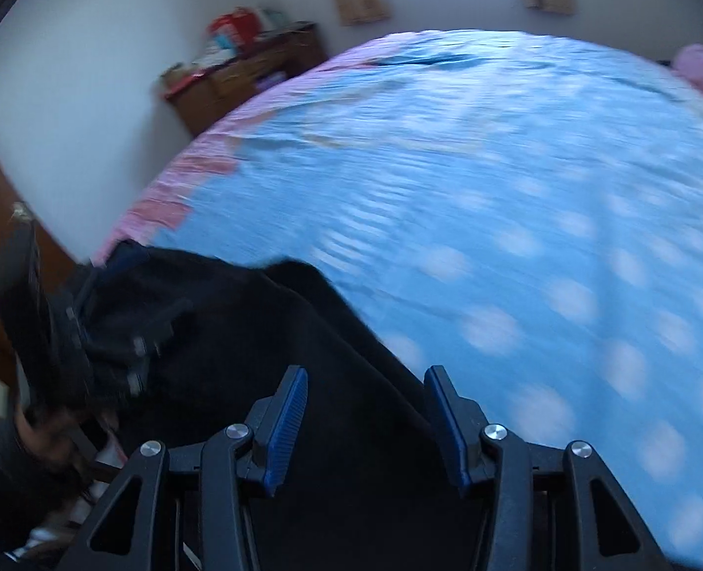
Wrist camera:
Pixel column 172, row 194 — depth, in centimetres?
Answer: About 43.9 centimeters
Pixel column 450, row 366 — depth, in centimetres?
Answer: About 15.5 centimeters
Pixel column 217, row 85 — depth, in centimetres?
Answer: About 138.5 centimeters
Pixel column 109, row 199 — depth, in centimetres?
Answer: About 148.5 centimeters
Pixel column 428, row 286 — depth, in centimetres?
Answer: About 19.2 centimeters
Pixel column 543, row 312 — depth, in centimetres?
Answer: About 15.2 centimeters
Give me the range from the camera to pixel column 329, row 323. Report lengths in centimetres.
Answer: About 19.0 centimeters
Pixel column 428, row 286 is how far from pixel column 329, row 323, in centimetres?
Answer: About 6.8 centimeters
